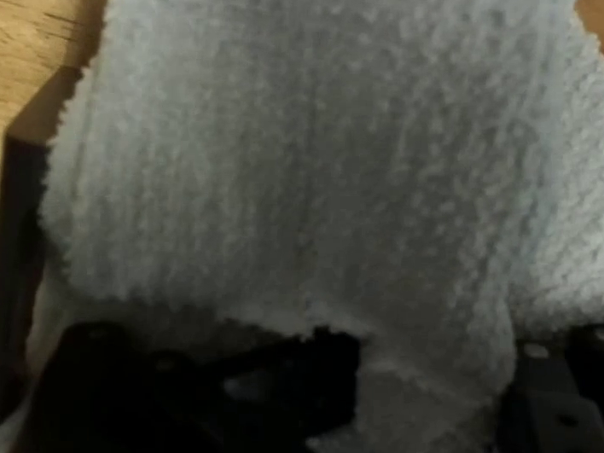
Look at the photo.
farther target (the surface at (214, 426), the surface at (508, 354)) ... surface at (508, 354)
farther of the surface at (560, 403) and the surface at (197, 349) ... surface at (197, 349)
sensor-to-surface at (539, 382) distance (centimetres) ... 12
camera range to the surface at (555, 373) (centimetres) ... 12
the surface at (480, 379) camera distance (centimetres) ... 12
